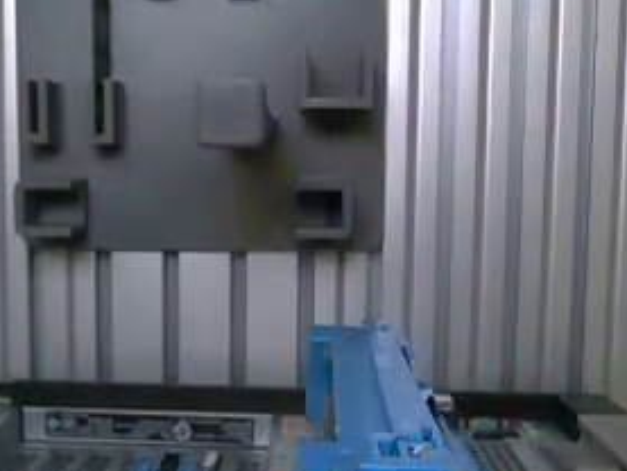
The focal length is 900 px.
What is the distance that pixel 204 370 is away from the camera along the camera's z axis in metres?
0.516

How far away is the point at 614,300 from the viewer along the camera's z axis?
521 mm

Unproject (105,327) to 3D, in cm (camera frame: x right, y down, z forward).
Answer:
(-12.0, 5.3, 51.4)

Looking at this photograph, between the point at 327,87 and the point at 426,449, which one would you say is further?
the point at 327,87

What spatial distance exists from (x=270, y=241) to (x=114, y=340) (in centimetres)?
10.7

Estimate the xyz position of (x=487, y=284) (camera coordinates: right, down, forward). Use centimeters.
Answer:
(10.0, 2.8, 51.8)

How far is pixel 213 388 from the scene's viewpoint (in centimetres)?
50.1

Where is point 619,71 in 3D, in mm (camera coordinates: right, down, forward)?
(175, -94, 517)

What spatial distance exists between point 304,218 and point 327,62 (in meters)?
0.089

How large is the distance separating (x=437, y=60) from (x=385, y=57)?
0.030 m

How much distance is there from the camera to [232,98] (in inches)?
14.66

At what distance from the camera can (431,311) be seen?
518 mm

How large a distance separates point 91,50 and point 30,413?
0.205 meters

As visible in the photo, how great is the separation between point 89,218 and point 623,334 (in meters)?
0.314

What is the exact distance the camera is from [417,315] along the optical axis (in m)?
0.518

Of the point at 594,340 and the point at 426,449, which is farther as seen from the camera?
the point at 594,340

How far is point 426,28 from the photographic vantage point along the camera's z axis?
513 millimetres

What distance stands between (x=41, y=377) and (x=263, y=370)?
0.129 meters

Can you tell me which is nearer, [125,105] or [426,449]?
[426,449]

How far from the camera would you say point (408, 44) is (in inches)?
20.20

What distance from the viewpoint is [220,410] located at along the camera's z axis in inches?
19.71
